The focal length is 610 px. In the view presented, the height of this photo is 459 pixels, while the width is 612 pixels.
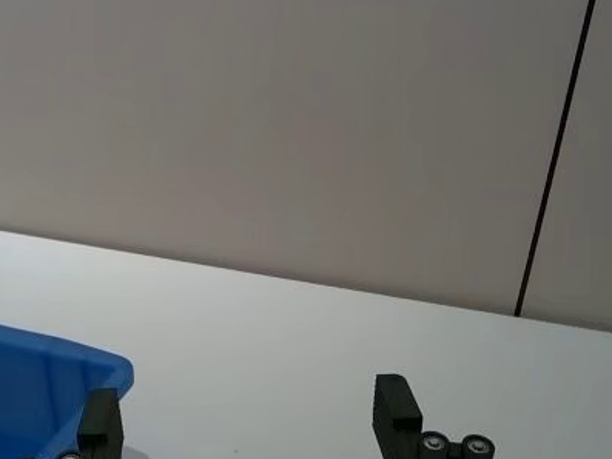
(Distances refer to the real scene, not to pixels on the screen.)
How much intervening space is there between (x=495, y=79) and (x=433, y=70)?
4.4 centimetres

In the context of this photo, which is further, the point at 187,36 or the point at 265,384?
the point at 187,36

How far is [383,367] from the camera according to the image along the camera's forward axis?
44.4 cm

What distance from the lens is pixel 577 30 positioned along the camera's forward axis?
1.455ft

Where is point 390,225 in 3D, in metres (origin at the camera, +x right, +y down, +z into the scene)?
(0.070, -0.003, 0.524)

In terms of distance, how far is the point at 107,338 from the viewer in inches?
17.62

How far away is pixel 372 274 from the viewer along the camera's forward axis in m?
0.546

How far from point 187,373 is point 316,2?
291mm

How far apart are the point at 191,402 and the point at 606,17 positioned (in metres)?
0.379

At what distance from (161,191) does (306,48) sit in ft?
0.606

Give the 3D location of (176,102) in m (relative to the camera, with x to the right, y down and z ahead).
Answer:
(-0.111, -0.109, 0.515)

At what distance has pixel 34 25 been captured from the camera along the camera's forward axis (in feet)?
1.671

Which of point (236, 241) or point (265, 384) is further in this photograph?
point (236, 241)

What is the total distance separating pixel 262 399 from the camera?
0.400 meters

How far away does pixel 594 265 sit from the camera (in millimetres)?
506

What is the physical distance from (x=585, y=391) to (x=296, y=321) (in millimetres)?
208

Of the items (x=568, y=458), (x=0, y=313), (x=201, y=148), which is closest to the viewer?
(x=568, y=458)

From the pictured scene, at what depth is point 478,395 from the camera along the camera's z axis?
427 millimetres

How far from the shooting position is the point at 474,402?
418 millimetres

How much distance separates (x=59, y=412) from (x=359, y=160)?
303 millimetres

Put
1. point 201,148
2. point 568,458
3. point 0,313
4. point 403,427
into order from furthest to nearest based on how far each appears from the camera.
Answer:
point 201,148, point 0,313, point 568,458, point 403,427

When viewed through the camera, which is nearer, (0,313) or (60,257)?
(0,313)

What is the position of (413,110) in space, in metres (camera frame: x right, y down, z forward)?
(0.082, -0.092, 0.484)
